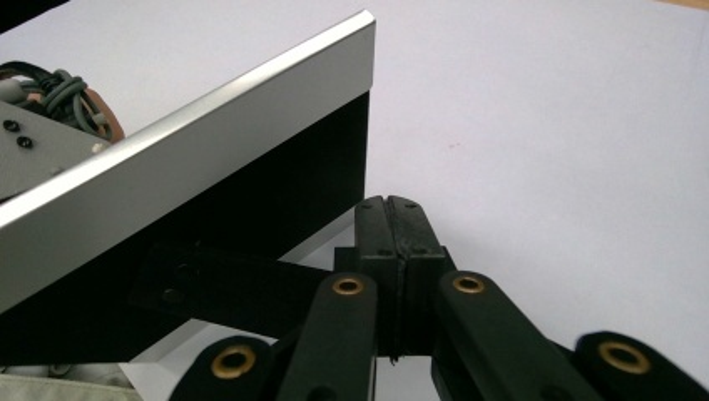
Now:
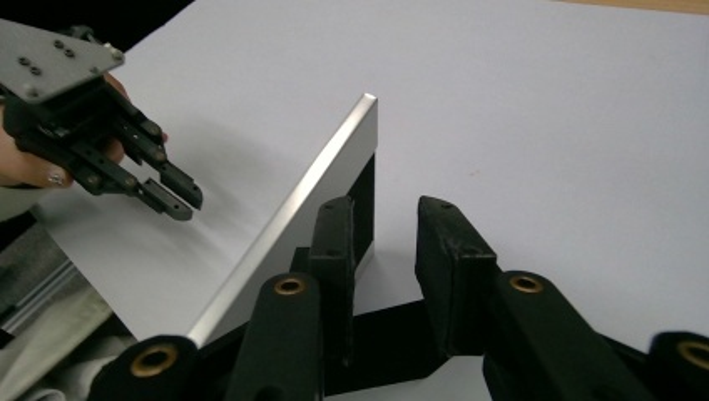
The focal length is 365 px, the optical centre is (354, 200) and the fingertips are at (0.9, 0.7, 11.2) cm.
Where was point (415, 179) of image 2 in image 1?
[393, 144]
